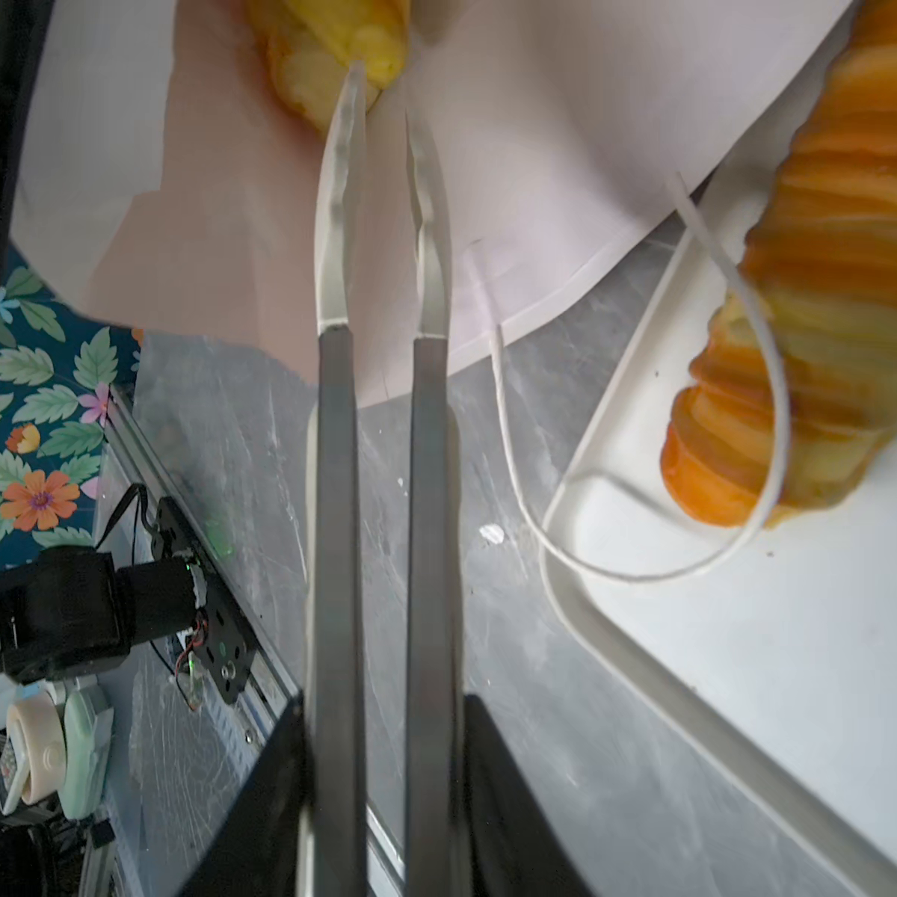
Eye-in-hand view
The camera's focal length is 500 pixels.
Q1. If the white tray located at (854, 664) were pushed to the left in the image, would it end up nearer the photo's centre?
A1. yes

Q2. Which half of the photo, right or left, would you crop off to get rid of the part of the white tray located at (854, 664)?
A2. right

